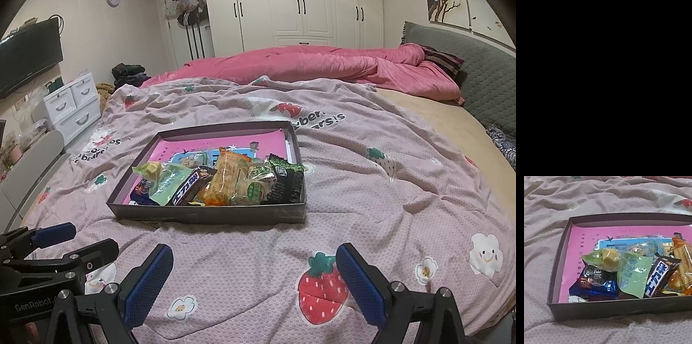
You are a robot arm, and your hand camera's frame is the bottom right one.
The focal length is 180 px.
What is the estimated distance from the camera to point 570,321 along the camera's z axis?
22.5 cm

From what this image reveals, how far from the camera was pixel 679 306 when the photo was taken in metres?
0.218

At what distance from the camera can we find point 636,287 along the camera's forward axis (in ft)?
0.732

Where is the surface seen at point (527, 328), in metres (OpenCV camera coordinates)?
(-0.109, 0.083, 0.211)

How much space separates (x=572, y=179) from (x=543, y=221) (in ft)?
0.863

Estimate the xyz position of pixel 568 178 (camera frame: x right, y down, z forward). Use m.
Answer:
(-0.144, -0.298, 0.599)

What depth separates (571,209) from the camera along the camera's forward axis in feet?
1.558

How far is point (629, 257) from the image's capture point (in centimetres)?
26.3

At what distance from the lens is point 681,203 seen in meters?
0.448

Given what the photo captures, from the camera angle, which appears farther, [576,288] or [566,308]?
[576,288]

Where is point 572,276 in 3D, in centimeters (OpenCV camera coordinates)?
(-5.6, 2.4, 28.5)

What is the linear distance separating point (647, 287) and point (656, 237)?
160mm

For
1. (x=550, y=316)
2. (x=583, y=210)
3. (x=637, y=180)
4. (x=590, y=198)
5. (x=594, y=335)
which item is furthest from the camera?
(x=637, y=180)

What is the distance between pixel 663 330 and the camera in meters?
0.208

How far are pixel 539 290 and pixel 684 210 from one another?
0.397 m

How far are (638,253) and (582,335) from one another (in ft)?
0.464

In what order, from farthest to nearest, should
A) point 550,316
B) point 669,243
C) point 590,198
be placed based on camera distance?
point 590,198, point 669,243, point 550,316

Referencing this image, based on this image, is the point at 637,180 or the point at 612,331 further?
the point at 637,180

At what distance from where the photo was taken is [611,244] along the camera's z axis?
0.345 meters

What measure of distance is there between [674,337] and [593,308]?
10.9 cm

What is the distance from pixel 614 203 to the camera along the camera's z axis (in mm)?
474

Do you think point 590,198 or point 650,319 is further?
point 590,198

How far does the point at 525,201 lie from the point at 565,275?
1.290ft
